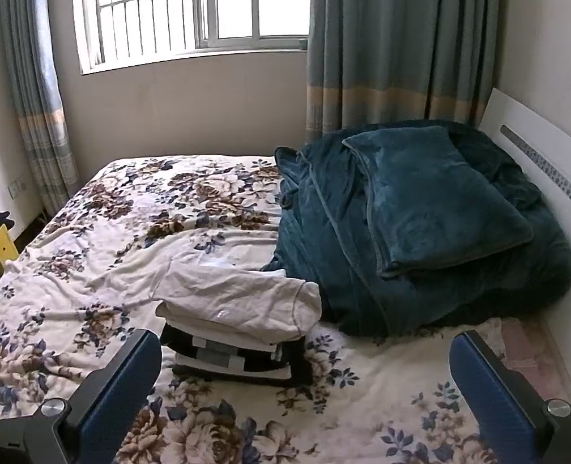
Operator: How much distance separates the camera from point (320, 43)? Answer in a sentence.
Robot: The camera is 1.33 metres from point (320, 43).
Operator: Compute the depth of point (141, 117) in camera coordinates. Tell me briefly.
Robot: Approximately 1.77 metres.
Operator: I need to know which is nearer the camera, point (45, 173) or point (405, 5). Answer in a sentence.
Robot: I'd say point (405, 5).
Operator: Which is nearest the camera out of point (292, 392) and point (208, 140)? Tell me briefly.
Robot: Looks like point (292, 392).
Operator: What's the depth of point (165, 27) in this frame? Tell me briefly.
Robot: Roughly 1.64 metres from the viewpoint.
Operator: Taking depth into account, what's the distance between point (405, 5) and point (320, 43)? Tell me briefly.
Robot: Around 0.42 metres, point to point.
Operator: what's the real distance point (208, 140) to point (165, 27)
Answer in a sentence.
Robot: It comes to 0.74 metres.
